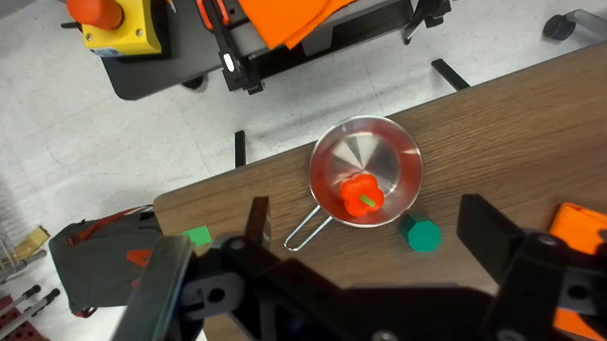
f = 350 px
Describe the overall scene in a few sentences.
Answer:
A brown table holds a shiny pan with a red, pepper-like object in it, along with some green and orange items. Dark gripper parts show at the bottom of the view. Beyond the table are a pale floor, a dark bag and a black surface with a yellow and orange device on it.
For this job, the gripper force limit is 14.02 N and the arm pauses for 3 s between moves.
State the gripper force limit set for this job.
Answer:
The gripper force limit is 14.02 N.
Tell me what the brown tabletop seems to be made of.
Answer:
It seems to be made of wood, or a wood-look material.
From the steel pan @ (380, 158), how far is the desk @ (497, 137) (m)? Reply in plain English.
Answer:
My estimate is 0.150 m.
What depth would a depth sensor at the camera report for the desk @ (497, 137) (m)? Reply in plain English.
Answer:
Its depth is about 0.440 m.
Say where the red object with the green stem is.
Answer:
Inside the shiny pan
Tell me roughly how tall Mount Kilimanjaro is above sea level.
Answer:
Mount Kilimanjaro is about 5,895 metres tall.
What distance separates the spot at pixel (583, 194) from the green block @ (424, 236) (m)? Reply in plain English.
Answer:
About 0.219 m apart.
